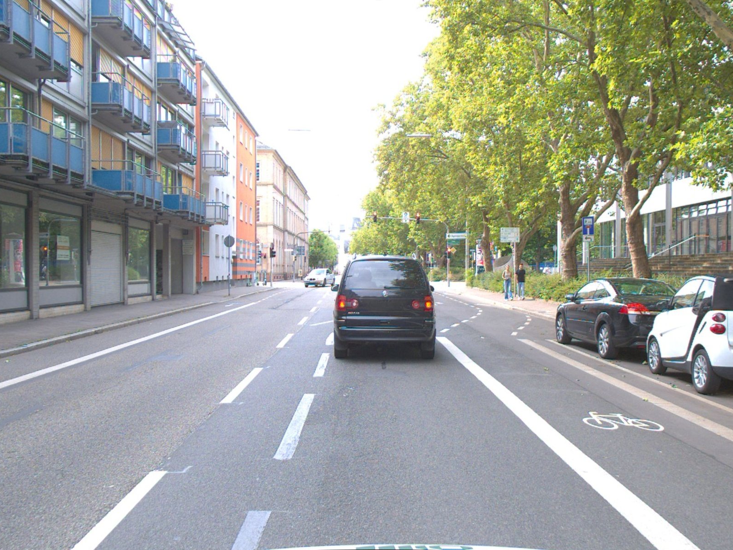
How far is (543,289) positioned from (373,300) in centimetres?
2305

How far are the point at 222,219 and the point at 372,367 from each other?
111 feet

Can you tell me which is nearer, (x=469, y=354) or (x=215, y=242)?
(x=469, y=354)

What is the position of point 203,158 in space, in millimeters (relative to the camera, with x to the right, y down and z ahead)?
(-9116, -6177, 41385)

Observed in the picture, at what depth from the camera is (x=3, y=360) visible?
13690mm

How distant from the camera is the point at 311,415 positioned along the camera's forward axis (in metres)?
7.71

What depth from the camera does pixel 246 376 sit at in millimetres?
10521

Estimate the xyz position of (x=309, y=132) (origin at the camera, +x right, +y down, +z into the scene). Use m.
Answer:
(-3.14, -7.51, 40.81)

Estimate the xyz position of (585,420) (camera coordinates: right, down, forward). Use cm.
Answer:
(228, 144, 768)

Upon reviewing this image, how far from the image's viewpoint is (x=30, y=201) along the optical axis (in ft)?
67.1

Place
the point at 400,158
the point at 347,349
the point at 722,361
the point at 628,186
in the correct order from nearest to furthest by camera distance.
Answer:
the point at 722,361 → the point at 347,349 → the point at 628,186 → the point at 400,158

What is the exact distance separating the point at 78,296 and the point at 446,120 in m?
23.4

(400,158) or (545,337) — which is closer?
(545,337)

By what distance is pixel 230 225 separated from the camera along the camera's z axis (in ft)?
167

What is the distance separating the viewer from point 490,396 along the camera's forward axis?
29.5 feet

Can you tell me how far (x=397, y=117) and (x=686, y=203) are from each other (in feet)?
64.6

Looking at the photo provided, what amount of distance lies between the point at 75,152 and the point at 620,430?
1680cm

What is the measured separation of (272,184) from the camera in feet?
262

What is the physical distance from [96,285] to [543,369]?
60.9 ft

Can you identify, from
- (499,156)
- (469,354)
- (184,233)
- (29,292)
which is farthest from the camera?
(184,233)

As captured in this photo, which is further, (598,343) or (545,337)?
(545,337)

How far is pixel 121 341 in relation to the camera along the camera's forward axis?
53.5ft

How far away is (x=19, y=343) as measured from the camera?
1530 centimetres
